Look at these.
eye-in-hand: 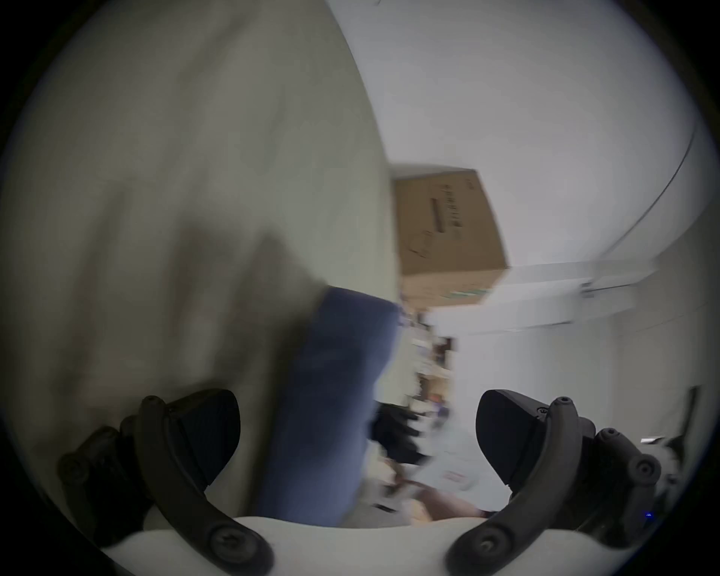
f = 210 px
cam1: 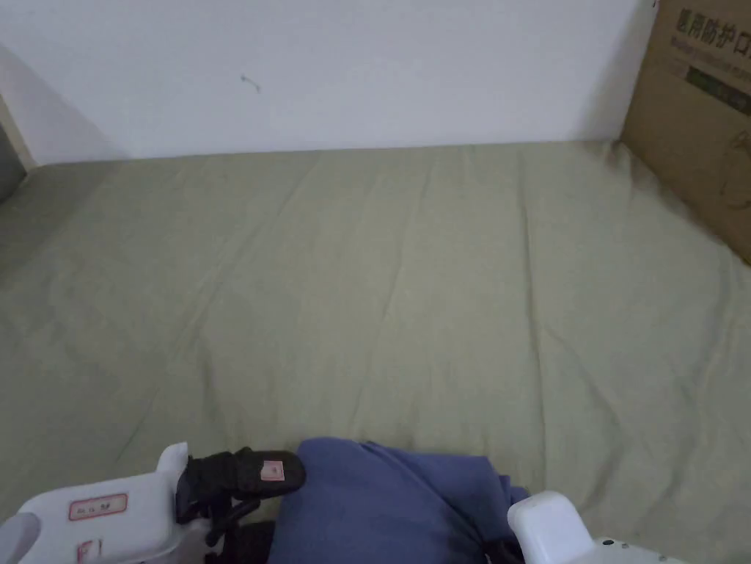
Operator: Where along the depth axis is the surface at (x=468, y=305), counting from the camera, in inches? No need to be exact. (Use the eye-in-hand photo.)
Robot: roughly 49 inches
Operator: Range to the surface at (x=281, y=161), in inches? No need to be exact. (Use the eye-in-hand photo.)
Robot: roughly 4 inches
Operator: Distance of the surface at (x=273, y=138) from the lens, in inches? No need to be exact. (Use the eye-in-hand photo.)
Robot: roughly 4 inches
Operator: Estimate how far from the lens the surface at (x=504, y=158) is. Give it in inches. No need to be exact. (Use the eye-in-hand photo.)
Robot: roughly 32 inches
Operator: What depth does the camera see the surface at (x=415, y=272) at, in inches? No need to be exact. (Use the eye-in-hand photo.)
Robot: roughly 34 inches
